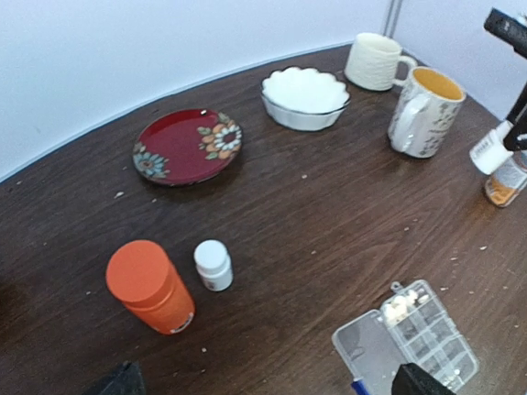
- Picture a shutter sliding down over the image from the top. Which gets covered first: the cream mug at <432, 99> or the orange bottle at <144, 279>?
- The cream mug
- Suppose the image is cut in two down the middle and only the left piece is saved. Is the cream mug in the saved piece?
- No
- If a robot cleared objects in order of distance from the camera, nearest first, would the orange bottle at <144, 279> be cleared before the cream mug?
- Yes
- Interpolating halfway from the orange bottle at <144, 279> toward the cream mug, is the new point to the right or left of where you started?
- Right
